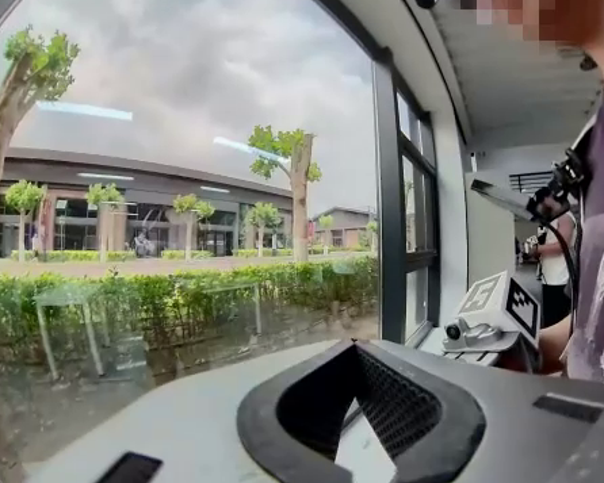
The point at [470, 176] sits 129.3 cm from the camera.
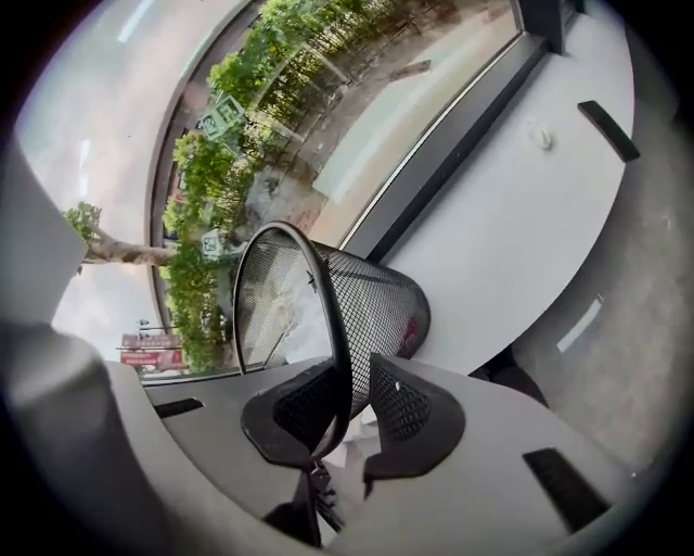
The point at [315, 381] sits 7.6 cm from the camera.
